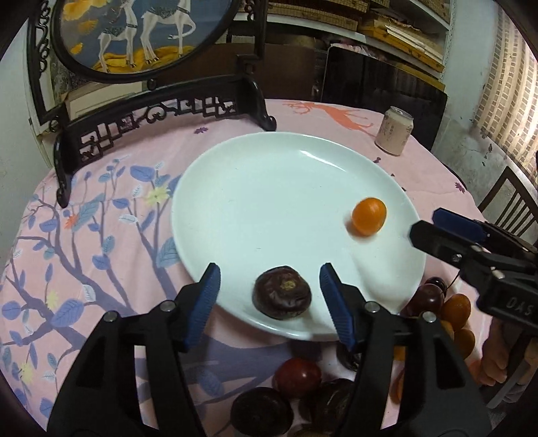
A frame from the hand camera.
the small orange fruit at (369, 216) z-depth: 18.0 cm.
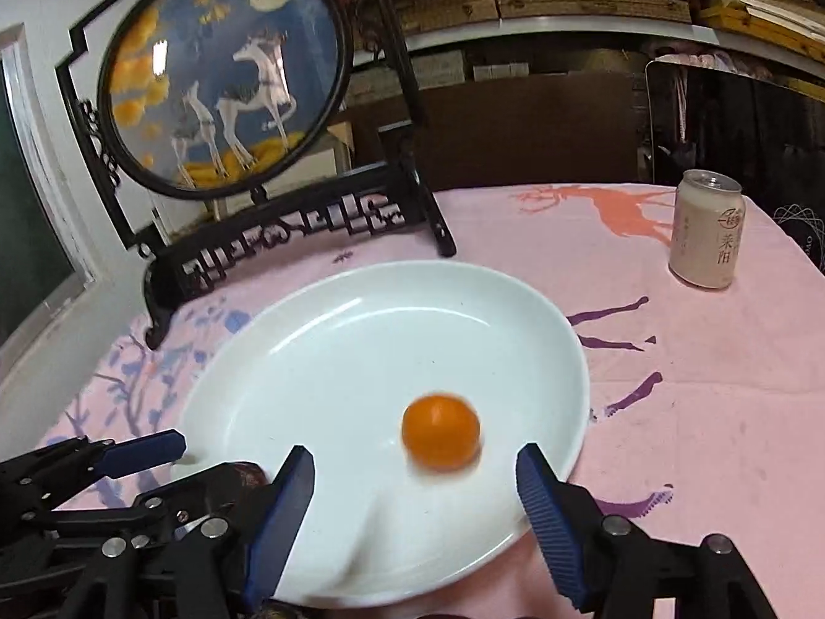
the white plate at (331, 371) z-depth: 26.9 cm.
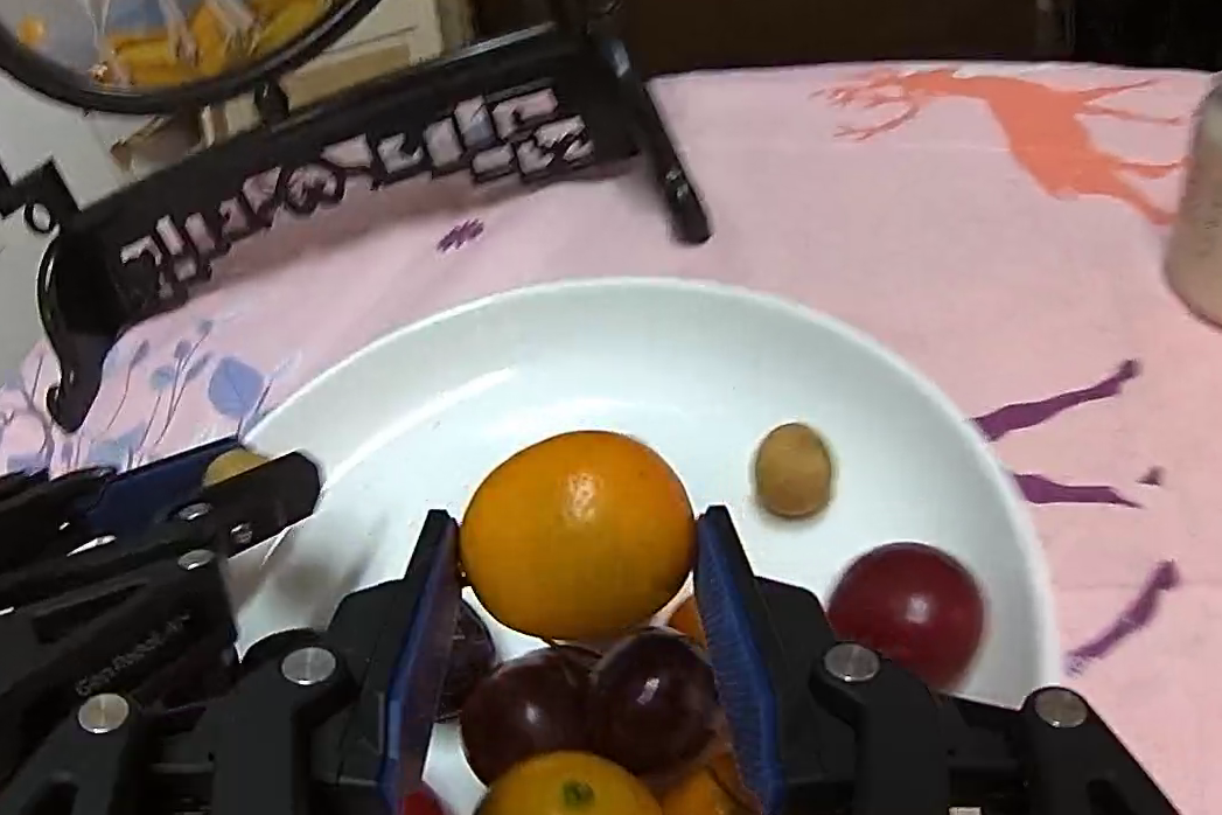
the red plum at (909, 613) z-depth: 13.3 cm.
